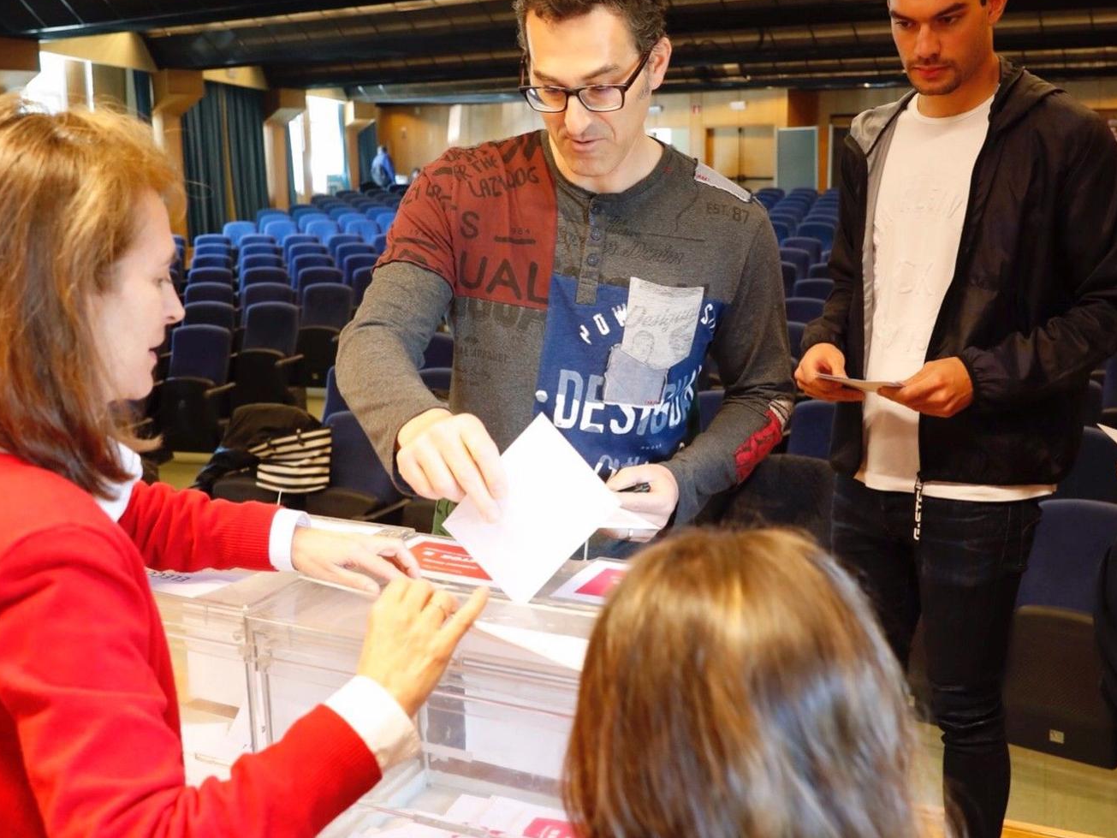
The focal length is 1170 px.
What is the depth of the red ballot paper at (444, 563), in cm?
144.0
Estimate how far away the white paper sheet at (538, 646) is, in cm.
122.9
